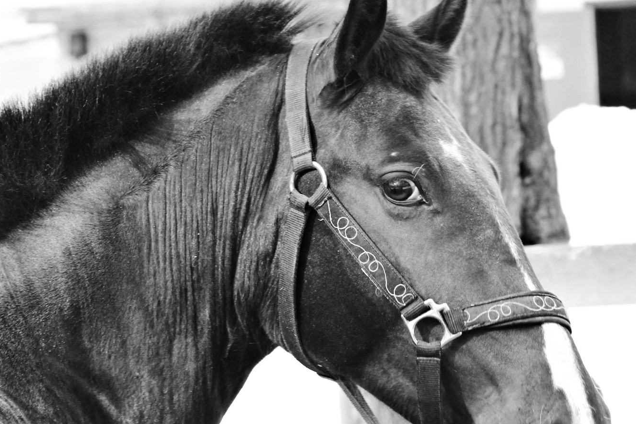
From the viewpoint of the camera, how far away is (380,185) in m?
3.94

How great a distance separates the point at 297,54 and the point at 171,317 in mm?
658

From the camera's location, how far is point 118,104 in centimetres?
417

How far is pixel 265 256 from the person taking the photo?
4.10m

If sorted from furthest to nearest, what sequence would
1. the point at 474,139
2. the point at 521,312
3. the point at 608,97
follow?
the point at 608,97 → the point at 474,139 → the point at 521,312

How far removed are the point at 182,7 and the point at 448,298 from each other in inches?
856

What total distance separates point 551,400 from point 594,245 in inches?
103

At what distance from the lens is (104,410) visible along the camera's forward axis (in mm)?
4016

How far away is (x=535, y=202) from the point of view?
7337 mm

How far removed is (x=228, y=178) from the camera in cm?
418

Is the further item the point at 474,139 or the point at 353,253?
the point at 474,139

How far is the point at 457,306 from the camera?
380 centimetres

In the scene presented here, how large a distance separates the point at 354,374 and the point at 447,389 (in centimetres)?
28

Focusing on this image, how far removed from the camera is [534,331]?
377 cm

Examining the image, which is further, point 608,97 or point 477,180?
point 608,97

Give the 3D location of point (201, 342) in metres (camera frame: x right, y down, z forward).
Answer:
(-0.26, 0.29, 4.16)

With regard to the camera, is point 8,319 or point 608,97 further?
point 608,97

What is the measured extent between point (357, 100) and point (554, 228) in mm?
3412

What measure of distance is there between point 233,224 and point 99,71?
1.51ft

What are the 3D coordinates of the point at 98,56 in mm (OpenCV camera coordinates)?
(-503, -355, 4342)

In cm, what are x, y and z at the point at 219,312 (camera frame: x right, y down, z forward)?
(-22, 22, 420)

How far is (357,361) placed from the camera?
160 inches

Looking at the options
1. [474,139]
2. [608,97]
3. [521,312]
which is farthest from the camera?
[608,97]
